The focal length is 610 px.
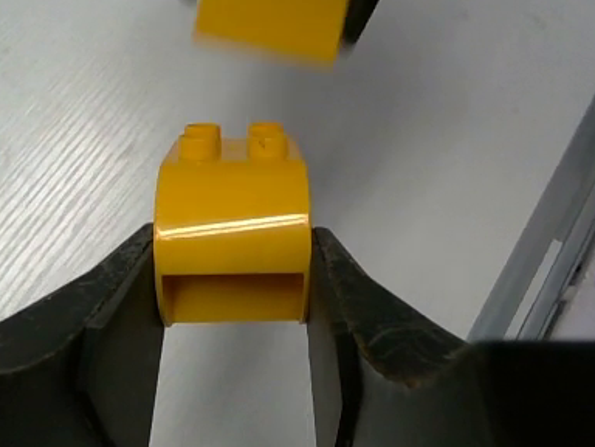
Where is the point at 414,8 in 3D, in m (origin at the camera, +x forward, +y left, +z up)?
(0.374, -0.073, 0.134)

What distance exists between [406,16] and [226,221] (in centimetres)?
28.9

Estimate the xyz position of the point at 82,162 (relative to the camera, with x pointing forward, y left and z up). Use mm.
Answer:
(306, 111, 31)

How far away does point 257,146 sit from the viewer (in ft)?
0.437

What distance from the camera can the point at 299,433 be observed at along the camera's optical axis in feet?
1.036

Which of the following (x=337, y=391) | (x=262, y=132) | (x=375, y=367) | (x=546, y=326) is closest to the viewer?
(x=375, y=367)

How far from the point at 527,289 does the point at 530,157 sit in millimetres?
80

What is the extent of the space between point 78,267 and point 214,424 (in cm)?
10.2

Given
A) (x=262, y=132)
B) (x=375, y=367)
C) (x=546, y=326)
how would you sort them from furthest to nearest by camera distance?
(x=546, y=326)
(x=262, y=132)
(x=375, y=367)

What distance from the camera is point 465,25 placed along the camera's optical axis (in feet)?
1.252

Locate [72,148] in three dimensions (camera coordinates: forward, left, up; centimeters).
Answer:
(30.5, 11.6, 3.9)

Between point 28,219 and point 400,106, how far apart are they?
8.50 inches

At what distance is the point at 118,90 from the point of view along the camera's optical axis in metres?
0.316

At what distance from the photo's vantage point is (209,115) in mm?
328

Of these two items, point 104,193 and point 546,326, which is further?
point 546,326

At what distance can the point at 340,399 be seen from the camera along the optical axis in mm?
84

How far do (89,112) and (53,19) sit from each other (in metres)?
0.056

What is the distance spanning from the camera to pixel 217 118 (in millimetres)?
329

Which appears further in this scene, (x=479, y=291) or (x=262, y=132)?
(x=479, y=291)

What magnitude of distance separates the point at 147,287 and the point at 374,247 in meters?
0.235

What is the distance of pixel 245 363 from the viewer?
31.3 centimetres

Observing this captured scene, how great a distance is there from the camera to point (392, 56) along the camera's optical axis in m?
0.364
